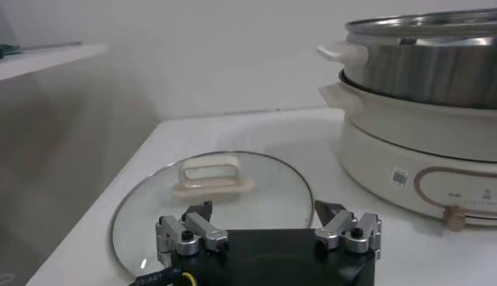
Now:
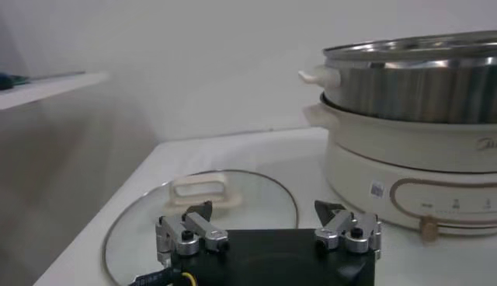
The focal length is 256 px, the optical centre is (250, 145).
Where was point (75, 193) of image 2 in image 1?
[75, 171]
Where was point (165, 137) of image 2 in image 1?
[168, 114]
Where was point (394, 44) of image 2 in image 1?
[422, 19]
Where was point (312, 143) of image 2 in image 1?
[322, 124]
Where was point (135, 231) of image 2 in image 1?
[142, 214]
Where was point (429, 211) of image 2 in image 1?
[456, 201]
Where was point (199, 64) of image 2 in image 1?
[204, 37]
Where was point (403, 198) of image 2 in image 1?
[428, 187]
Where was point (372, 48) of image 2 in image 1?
[398, 23]
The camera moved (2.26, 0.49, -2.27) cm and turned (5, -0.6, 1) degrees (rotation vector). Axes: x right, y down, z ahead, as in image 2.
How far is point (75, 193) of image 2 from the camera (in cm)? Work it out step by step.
Same point in image 1: (75, 171)
Lens distortion: small
Without the rotation = (75, 171) rotated by (-5, 0.6, -1) degrees = (77, 197)
Shift in y = 197 - 193 = 4 px, too small to triangulate
Depth by eye ≈ 80.5 cm
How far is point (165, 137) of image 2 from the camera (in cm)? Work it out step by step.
Same point in image 1: (168, 114)
Lens distortion: small
Without the rotation = (168, 114) rotated by (-5, 0.6, -1) degrees = (171, 138)
Shift in x = 171 - 165 = 6 px, too small to triangulate
Depth by eye ≈ 73.5 cm
